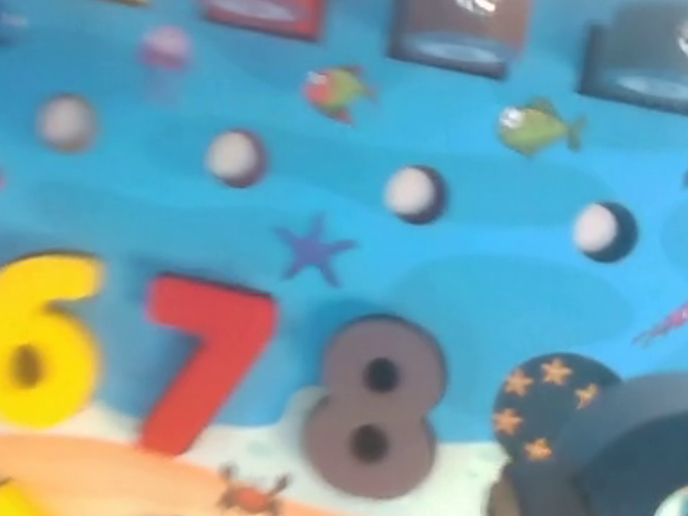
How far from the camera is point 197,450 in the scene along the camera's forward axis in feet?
0.764

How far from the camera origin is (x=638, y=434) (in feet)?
0.378

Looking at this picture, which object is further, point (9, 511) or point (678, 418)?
point (9, 511)

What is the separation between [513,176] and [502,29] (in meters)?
0.029

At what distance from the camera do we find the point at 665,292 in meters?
0.231

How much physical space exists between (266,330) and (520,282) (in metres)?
0.054

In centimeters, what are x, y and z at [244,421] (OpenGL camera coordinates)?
(-2.2, -3.6, -23.2)

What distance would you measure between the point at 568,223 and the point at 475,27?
0.145ft

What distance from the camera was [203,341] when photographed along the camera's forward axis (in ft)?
0.742

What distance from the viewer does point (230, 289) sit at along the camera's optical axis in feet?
0.751

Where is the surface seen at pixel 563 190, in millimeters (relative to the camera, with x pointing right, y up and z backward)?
(45, 14, -228)

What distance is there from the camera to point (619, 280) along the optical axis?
0.756 feet

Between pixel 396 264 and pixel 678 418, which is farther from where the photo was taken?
pixel 396 264

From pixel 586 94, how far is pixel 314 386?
8.3 cm

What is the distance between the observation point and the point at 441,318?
23.1cm

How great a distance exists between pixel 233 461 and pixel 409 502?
0.039m

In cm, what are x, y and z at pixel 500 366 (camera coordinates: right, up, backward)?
(3.3, -2.3, -23.2)

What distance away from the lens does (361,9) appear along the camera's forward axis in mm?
227

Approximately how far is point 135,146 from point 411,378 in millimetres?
76

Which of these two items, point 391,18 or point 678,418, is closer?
point 678,418

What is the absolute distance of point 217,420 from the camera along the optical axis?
0.232 meters
